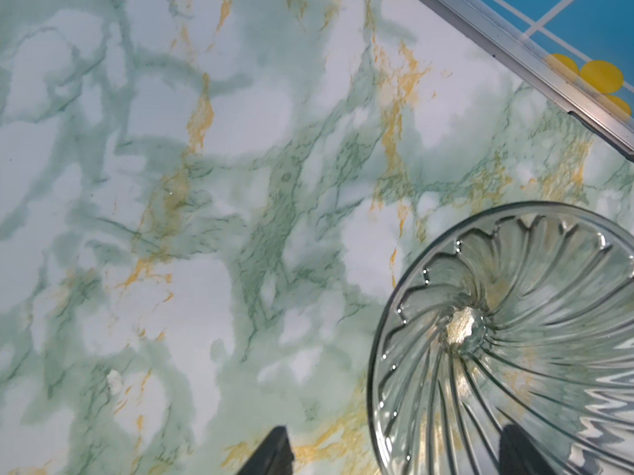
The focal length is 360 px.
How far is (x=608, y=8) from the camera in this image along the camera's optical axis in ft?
0.57

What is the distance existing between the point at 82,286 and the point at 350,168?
5.55 inches

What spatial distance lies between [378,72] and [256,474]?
17.9cm

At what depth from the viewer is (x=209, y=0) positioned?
20.2cm

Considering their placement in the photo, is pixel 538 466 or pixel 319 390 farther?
pixel 319 390

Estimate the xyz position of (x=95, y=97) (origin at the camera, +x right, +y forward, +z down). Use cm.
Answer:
(-10.5, 20.6, -6.5)

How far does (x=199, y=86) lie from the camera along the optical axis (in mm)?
201

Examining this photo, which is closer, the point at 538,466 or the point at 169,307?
the point at 538,466

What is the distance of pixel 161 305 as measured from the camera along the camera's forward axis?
200mm

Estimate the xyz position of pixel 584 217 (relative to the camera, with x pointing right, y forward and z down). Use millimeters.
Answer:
(86, 102, -6)

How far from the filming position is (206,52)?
20.2cm

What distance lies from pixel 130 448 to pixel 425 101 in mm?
222

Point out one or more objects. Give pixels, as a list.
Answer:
- clear ribbed glass dripper (530, 367)

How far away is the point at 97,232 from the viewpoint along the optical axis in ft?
0.67

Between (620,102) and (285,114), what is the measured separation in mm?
224

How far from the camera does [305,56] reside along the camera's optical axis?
0.20 meters

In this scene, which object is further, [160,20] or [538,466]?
[160,20]

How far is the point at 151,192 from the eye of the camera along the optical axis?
0.662ft
